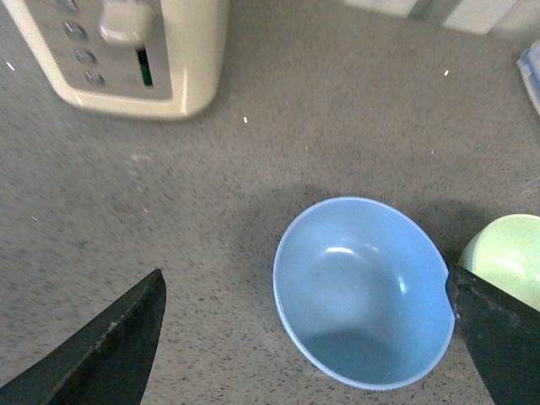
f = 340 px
the blue bowl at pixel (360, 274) approach depth from fingertips: 155 mm.
sideways alignment to the blue bowl: 73 mm to the right.
